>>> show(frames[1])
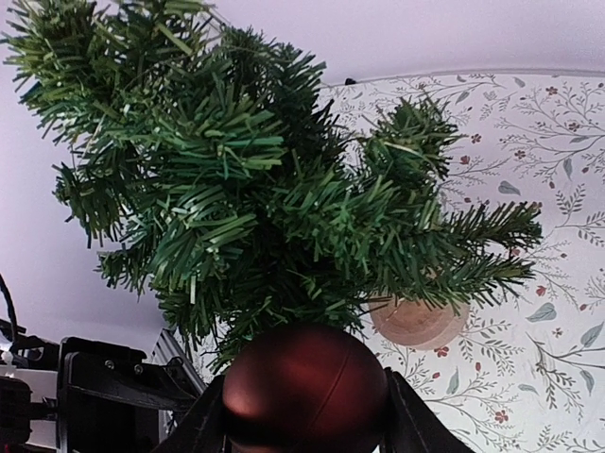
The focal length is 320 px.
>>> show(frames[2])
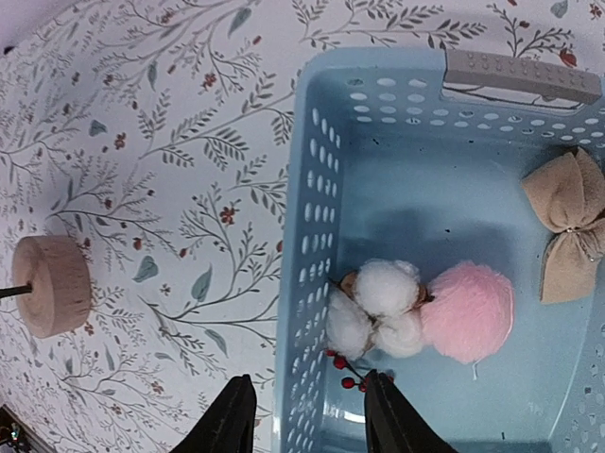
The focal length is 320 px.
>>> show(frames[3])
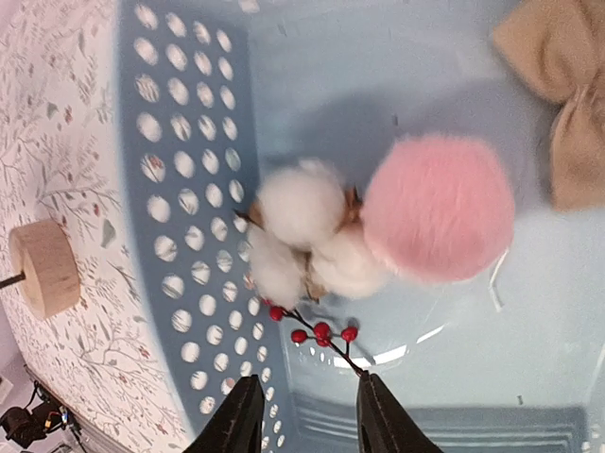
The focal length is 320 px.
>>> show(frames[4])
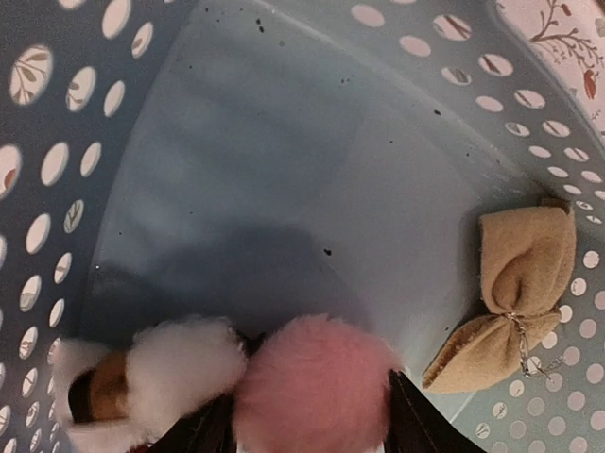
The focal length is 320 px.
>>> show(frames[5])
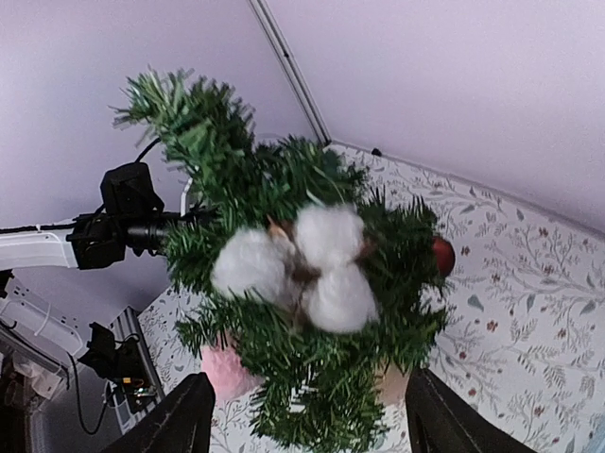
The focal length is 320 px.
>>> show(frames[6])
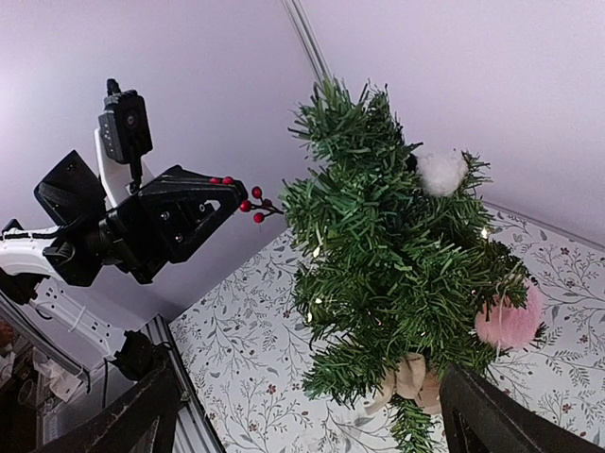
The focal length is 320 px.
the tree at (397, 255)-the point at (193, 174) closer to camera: tree at (397, 255)
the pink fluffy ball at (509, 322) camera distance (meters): 0.193
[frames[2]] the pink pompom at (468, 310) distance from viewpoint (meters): 0.151
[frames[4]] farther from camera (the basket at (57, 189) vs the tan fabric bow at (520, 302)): tan fabric bow
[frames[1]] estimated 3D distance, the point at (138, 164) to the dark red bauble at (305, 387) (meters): 0.126
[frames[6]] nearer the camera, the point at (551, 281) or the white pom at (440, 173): white pom at (440, 173)
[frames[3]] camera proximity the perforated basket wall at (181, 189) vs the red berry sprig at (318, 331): perforated basket wall
